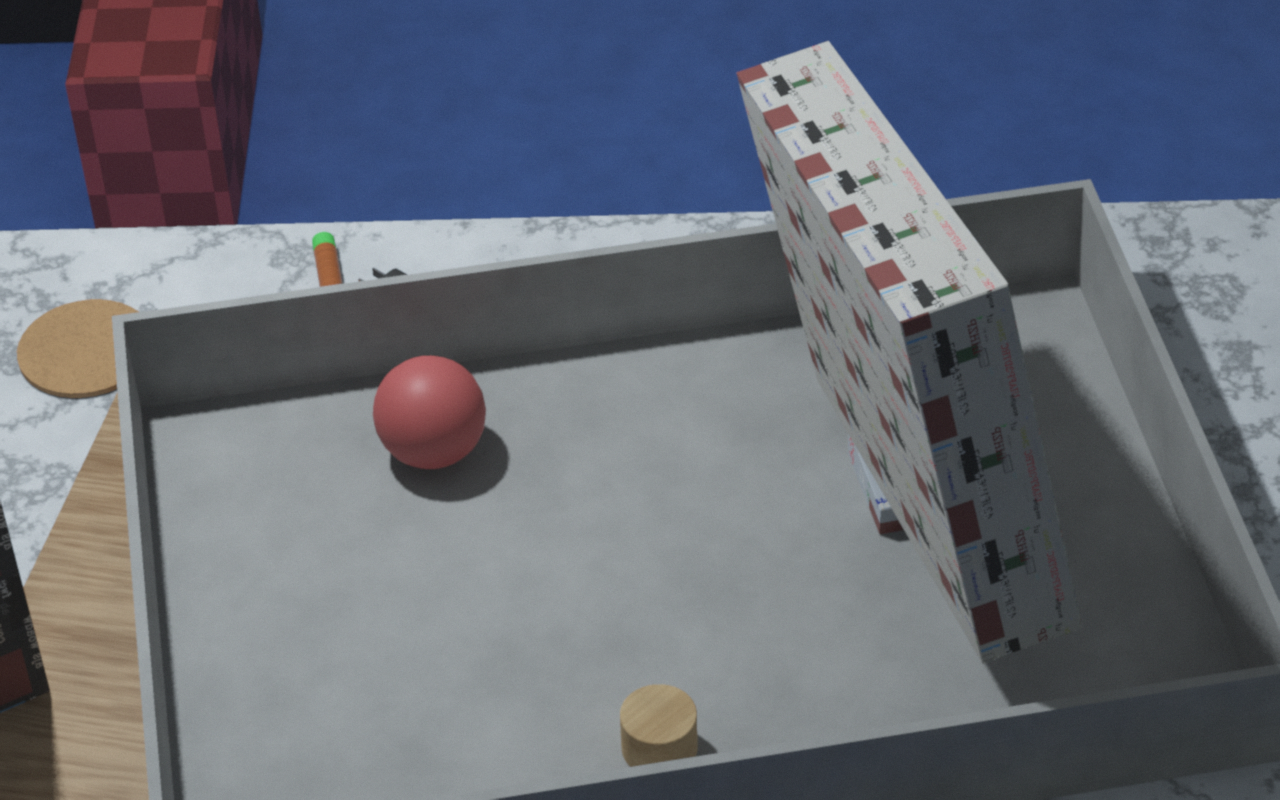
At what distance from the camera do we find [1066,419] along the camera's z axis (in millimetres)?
1772

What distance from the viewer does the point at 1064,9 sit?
3.38 m

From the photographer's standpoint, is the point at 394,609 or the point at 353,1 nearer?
the point at 394,609

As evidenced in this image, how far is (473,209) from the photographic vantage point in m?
3.16

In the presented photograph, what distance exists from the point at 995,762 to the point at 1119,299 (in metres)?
0.35

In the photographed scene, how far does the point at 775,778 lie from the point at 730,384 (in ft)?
1.14

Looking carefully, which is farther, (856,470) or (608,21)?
(608,21)

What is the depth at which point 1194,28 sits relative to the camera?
334.5 cm

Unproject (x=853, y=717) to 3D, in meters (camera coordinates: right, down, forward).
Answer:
(0.117, 0.173, 1.614)

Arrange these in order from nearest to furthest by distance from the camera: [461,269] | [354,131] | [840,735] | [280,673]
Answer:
1. [840,735]
2. [280,673]
3. [461,269]
4. [354,131]

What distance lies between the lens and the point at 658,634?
1.66 metres

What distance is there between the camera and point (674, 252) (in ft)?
5.87

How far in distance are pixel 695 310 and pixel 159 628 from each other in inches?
15.32

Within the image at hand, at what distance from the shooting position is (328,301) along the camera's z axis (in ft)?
5.80

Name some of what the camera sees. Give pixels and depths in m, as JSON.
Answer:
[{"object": "coaster", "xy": [72, 349], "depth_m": 1.837}, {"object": "cylinder", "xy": [658, 725], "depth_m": 1.576}]

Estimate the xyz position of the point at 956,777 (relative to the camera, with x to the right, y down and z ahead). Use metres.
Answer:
(0.166, 0.198, 1.547)

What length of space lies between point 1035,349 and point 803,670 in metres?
0.29

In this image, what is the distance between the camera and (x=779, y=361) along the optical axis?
1814mm
